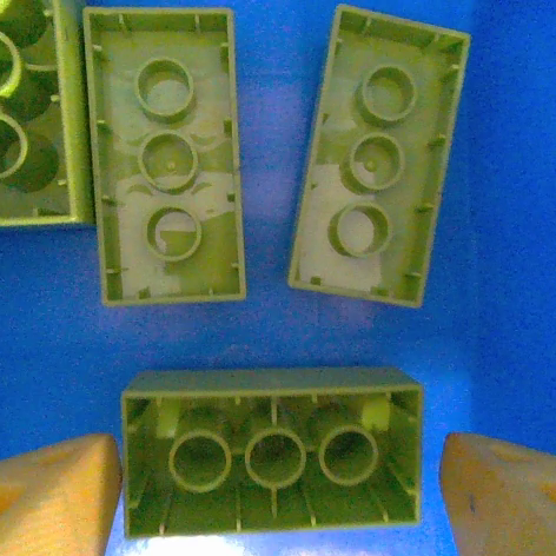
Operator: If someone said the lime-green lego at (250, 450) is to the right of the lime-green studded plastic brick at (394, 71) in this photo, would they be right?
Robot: no
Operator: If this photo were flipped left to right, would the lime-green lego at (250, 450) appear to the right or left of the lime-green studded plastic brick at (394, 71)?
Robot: right
